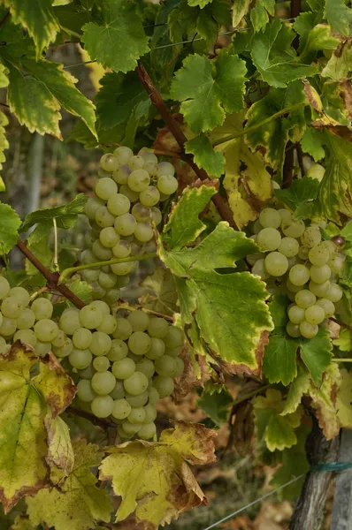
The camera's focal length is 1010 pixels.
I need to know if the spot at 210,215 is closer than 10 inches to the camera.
no
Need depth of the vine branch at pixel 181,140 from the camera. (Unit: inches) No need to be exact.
30 inches
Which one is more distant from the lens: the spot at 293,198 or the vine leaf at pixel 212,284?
the spot at 293,198
